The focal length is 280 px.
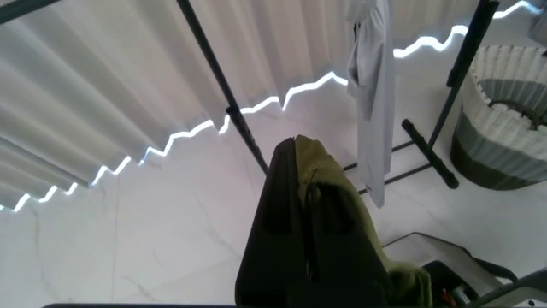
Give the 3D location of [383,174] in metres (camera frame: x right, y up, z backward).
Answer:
(0.334, -0.056, -0.832)

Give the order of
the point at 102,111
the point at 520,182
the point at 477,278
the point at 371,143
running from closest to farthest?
the point at 371,143
the point at 477,278
the point at 520,182
the point at 102,111

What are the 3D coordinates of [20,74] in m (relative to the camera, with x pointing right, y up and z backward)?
(-1.039, 0.337, -1.141)

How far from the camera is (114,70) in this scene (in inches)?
50.59

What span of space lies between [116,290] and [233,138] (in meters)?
0.966

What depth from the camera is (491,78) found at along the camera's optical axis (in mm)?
1099

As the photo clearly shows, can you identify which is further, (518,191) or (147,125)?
(147,125)

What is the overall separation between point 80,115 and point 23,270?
0.931 m

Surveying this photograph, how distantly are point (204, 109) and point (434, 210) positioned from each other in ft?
4.149

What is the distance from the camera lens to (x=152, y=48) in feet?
4.133

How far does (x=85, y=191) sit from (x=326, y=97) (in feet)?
5.115

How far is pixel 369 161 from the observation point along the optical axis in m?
0.793

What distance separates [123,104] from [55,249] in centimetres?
89.9

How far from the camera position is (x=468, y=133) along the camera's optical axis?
41.64 inches

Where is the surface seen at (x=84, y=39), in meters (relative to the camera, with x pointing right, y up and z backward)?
(-0.777, 0.480, -1.145)

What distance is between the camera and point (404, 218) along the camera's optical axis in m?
1.203

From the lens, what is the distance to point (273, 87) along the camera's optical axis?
167.2 cm

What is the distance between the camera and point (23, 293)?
4.731 ft

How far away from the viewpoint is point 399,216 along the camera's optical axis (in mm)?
1212

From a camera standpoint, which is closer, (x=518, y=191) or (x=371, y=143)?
(x=371, y=143)

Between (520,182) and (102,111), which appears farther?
(102,111)

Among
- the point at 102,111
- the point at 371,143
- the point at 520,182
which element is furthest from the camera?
the point at 102,111

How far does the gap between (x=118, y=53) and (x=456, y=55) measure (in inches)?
70.03
